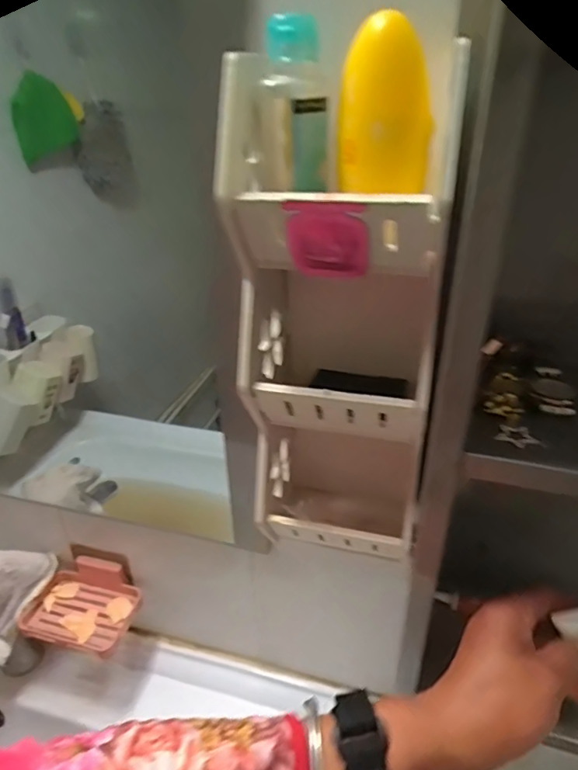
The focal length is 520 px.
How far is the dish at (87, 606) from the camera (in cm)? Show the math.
Opposite edges: (123, 556), (55, 645)
Actual span: about 13.8 cm
Apparent span = sqrt((123 - 55)^2 + (645 - 556)^2) = 112 px
Depth = focal length * actual span / apparent span = 520 * 13.8 / 112 = 64.1 cm
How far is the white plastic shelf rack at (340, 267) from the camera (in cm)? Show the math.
Opposite edges: (457, 38), (398, 561)
Actual span: about 37.8 cm
Apparent span = sqrt((457 - 398)^2 + (561 - 38)^2) = 526 px
Depth = focal length * actual span / apparent span = 520 * 37.8 / 526 = 37.4 cm
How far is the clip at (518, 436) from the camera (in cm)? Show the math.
Opposite edges: (498, 429), (543, 445)
Actual span: about 2.7 cm
Apparent span = sqrt((543 - 498)^2 + (445 - 429)^2) = 48 px
Depth = focal length * actual span / apparent span = 520 * 2.7 / 48 = 29.2 cm
